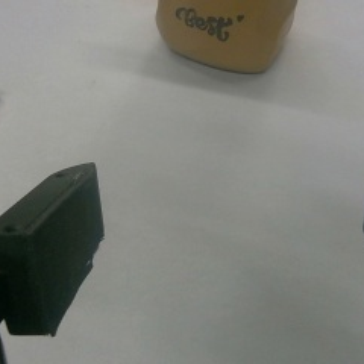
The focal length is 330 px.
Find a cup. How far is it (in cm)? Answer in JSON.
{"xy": [228, 30], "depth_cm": 17.5}
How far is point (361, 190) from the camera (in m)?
0.161
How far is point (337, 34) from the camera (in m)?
0.227
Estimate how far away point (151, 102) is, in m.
0.190
